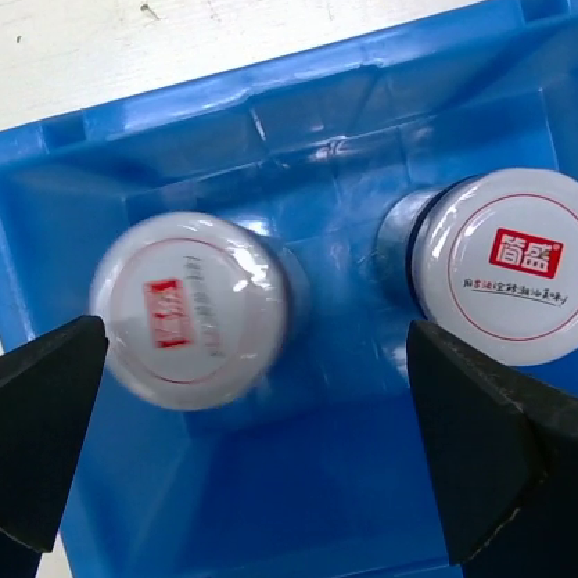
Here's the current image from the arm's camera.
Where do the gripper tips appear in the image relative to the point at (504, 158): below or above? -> below
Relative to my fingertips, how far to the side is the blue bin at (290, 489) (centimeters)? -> right 1.2
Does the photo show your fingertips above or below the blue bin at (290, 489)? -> above
